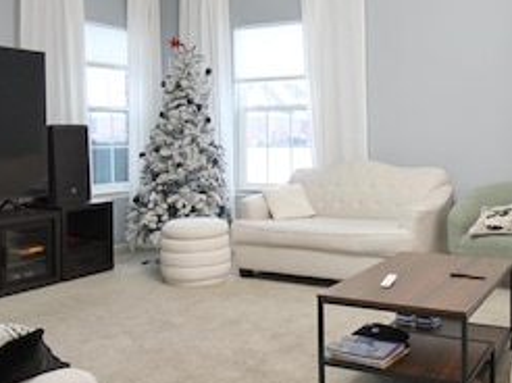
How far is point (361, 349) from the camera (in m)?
2.693
